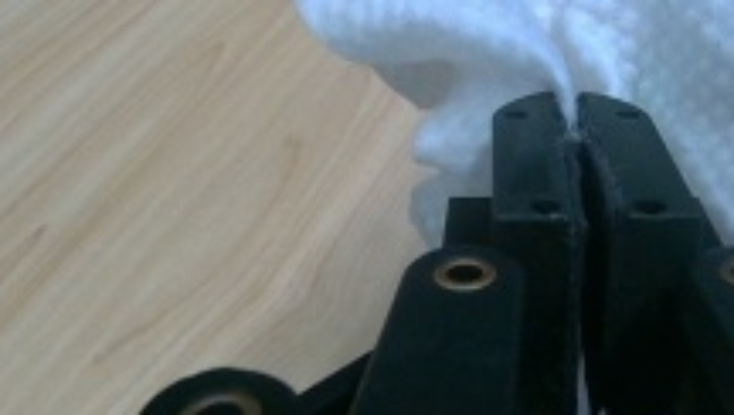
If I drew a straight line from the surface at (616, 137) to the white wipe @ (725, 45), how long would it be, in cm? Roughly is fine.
2 centimetres
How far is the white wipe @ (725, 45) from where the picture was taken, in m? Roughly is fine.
0.09 metres
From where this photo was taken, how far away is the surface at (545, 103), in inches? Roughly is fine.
4 inches
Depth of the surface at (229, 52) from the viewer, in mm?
319 millimetres
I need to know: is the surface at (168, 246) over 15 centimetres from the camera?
yes
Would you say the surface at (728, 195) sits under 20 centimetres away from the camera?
yes
